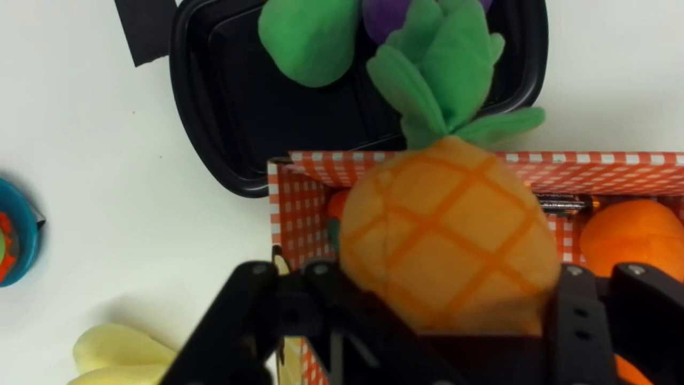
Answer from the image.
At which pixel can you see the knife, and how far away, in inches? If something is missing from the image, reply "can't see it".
can't see it
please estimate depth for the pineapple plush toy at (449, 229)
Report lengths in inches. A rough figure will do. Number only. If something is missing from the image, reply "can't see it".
4
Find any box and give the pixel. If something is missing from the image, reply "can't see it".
(614, 176)
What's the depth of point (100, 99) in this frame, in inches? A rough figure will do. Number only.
13
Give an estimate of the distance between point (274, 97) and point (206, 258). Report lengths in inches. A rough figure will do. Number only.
6
